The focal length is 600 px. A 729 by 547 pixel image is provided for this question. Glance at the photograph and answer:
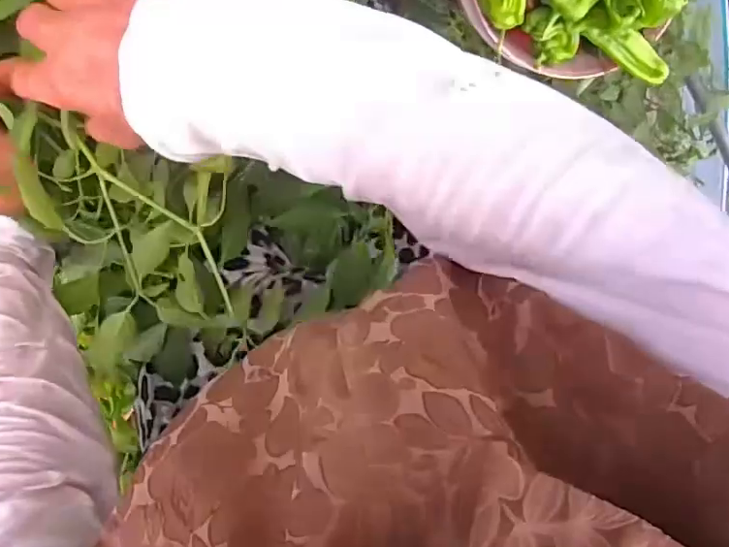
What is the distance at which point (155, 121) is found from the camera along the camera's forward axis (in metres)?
0.265

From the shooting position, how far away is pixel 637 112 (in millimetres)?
991

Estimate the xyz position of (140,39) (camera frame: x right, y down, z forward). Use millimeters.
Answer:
(-100, -107, 243)

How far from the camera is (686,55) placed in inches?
32.68

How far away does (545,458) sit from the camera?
0.177m

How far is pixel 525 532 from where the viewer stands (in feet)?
0.414

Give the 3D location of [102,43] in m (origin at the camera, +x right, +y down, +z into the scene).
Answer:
(-0.131, -0.118, 0.267)

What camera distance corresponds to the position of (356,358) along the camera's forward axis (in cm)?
19.8

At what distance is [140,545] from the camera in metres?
0.195

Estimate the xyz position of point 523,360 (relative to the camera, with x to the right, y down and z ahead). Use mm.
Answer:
(57, 31, 205)

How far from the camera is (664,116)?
1.020 m

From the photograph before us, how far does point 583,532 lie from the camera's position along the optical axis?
4.87 inches
